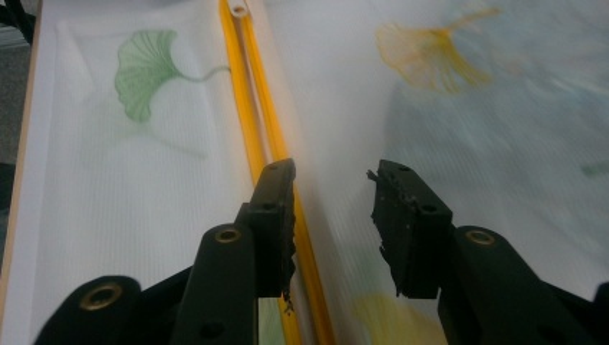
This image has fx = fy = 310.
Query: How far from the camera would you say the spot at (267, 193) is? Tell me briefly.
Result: Around 78 mm.
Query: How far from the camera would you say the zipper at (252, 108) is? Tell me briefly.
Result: Around 145 mm.
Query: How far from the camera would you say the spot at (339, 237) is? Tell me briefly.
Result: Around 104 mm.
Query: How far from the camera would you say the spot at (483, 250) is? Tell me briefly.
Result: Around 62 mm.
